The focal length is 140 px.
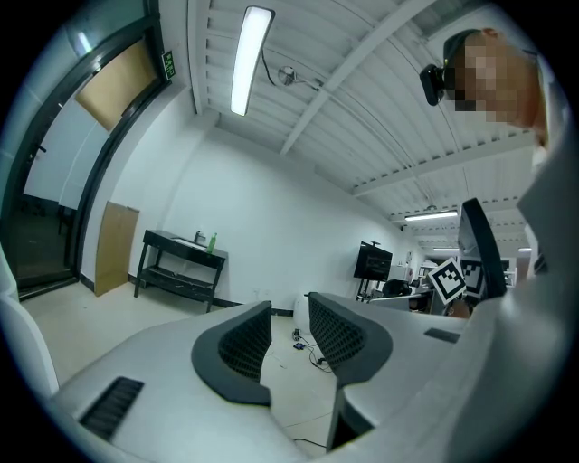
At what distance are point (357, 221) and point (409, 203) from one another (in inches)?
59.15

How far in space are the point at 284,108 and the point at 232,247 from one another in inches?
91.39

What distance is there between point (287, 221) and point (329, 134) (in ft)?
5.425

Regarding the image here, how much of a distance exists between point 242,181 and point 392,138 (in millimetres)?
2461

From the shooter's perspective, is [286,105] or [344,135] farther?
[344,135]

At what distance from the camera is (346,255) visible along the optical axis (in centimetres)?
292.9

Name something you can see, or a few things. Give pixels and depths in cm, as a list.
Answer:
- bottle (212, 242): 157.0 cm

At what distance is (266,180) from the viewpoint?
7.651 feet

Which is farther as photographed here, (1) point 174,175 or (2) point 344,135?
(2) point 344,135

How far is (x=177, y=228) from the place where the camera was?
175.2 cm

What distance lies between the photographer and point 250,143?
7.385ft

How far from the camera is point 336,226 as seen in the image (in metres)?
2.851

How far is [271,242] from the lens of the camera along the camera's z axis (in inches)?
90.90

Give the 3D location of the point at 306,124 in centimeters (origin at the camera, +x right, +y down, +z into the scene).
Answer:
(22.0, -155.1, 169.7)

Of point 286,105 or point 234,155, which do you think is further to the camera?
point 234,155

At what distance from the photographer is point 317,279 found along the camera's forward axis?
8.552 feet

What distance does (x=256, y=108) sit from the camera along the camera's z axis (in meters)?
1.745

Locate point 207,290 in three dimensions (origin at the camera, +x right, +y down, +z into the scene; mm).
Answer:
(-1111, 807, 1569)
